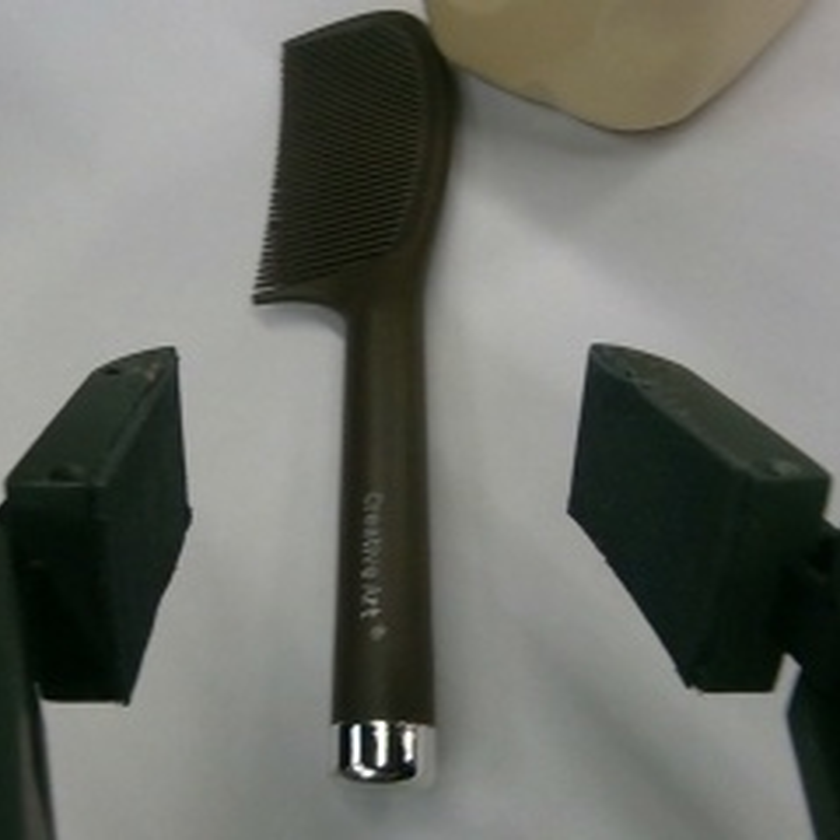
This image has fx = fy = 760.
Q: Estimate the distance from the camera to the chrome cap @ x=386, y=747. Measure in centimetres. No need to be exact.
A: 13 cm
